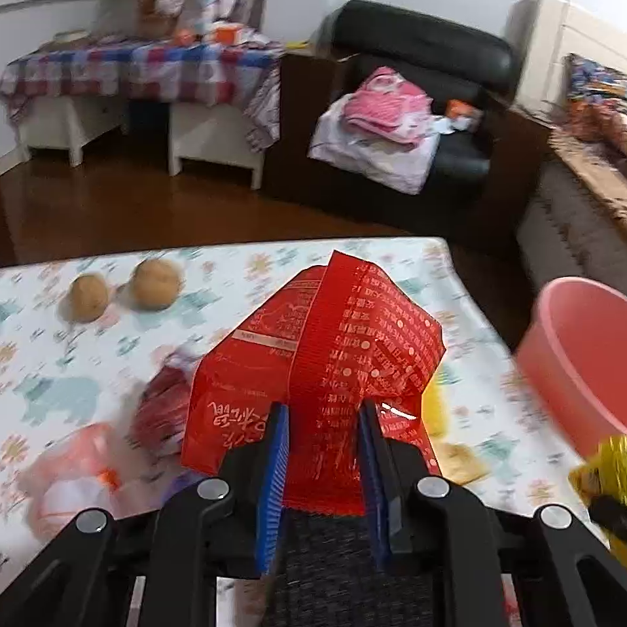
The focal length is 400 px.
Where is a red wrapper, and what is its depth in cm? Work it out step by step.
Pixel: (340, 336)
Edge pixels: (301, 508), (342, 253)
Size in the image = √((342 − 301)² + (508 − 253)²) = 258 px
Physical size ≈ 9.6 cm
Distance from the camera = focal length × physical size / size in the image = 400 × 9.6 / 258 = 14.9 cm
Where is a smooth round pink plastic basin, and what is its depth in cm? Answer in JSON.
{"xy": [598, 360], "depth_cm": 40.2}
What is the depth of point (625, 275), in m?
0.703
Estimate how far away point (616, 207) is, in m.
0.765
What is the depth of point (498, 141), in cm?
111.6
